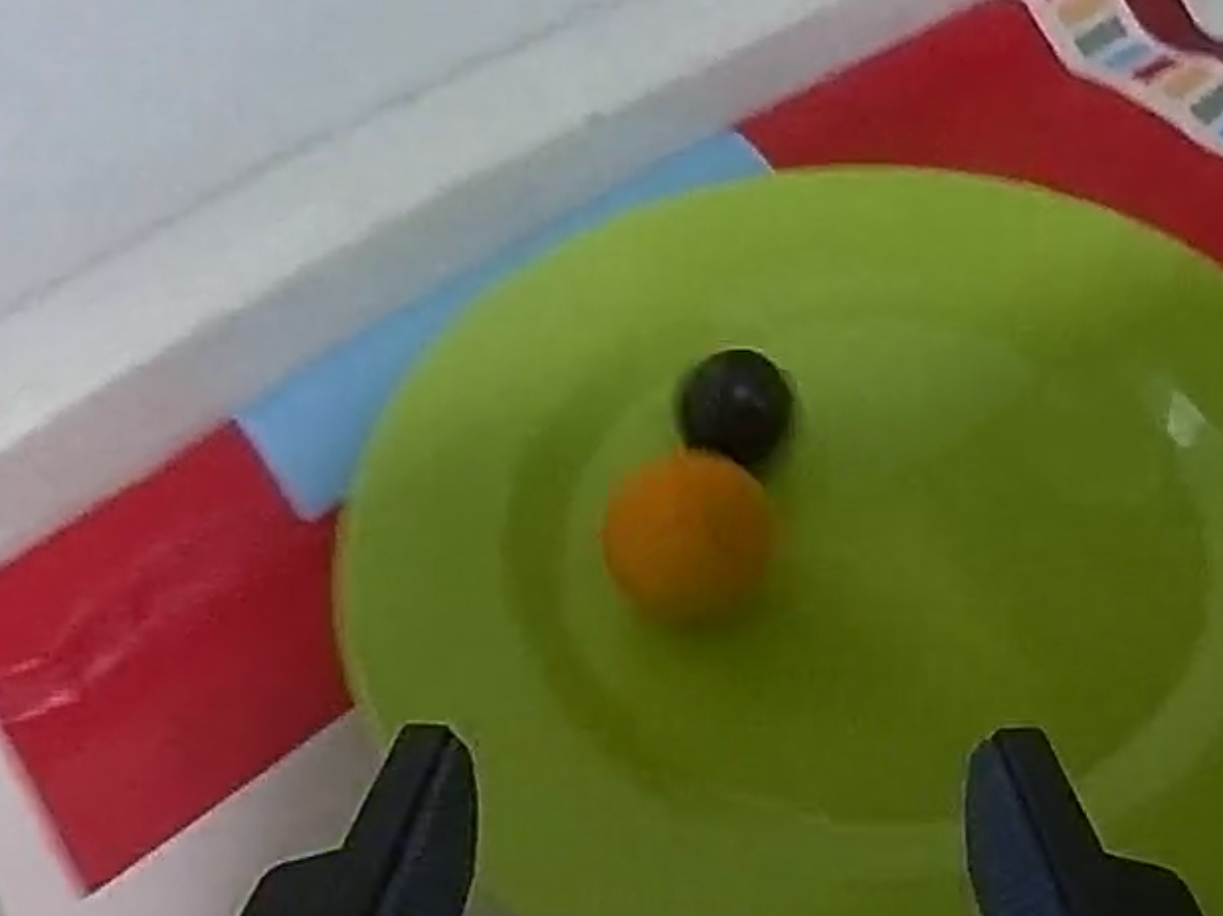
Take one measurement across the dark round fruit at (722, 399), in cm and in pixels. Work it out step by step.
Real span ≈ 2.5 cm
Edges: (680, 383), (792, 427)
Apparent span = √((792 - 680)² + (427 - 383)²) = 120 px
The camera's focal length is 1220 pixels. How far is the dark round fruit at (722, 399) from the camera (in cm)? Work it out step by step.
Distance = focal length · real span / apparent span = 1220 · 2.5 / 120 = 25.4 cm
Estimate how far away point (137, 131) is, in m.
0.235
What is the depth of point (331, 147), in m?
0.274
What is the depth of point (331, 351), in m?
0.279
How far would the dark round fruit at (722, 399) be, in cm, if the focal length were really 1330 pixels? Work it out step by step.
Distance = focal length · real span / apparent span = 1330 · 2.5 / 120 = 27.7 cm
